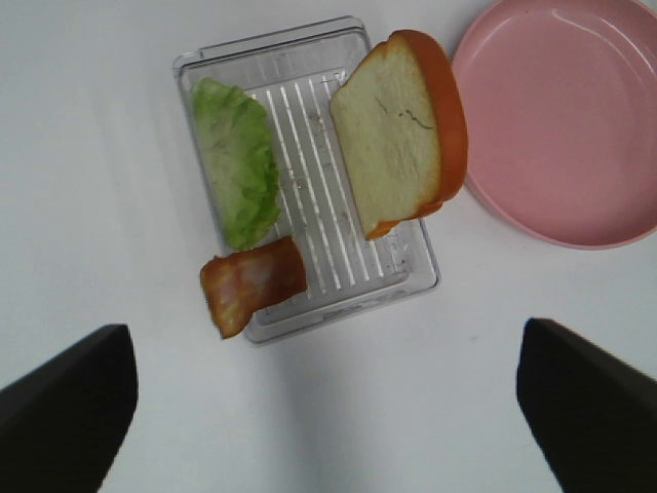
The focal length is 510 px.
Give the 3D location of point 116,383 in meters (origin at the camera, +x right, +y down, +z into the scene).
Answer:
(-0.045, 0.034, 0.109)

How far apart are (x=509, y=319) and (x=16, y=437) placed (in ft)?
1.195

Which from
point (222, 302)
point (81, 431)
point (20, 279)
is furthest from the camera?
point (20, 279)

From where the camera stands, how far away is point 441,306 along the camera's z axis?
38.2cm

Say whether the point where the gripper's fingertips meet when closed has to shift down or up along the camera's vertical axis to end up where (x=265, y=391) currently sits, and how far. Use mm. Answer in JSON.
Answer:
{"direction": "down", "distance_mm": 87}

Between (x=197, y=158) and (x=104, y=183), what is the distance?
0.075 m

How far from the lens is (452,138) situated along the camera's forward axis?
0.839 feet

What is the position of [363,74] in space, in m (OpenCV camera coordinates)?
(0.023, -0.094, 0.320)

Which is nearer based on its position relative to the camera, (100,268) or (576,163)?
(100,268)

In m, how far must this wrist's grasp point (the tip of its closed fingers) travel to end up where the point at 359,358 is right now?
0.259

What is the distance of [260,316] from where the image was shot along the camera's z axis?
1.195 ft

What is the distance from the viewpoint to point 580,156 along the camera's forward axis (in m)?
0.407

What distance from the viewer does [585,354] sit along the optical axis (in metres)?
0.098

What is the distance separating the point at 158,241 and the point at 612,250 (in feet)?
1.144

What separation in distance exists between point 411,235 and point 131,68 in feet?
0.787

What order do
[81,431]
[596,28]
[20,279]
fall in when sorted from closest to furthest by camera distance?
[81,431], [20,279], [596,28]

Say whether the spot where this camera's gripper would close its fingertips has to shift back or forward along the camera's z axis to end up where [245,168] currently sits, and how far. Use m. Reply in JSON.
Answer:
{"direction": "forward", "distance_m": 0.191}

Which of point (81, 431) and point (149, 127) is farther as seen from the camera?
point (149, 127)

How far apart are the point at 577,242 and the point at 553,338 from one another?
30.9 centimetres

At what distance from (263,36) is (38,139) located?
0.176 m

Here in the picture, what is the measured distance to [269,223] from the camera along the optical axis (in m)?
0.336

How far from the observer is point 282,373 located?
0.362 meters

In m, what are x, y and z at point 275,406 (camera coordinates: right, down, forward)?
(-0.036, 0.128, 0.358)

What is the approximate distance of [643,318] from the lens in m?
0.400

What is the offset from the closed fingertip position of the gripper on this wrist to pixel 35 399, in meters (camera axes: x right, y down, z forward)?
(-0.048, -0.003, -0.037)

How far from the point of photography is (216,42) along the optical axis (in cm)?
38.9

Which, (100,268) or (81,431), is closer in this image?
(81,431)
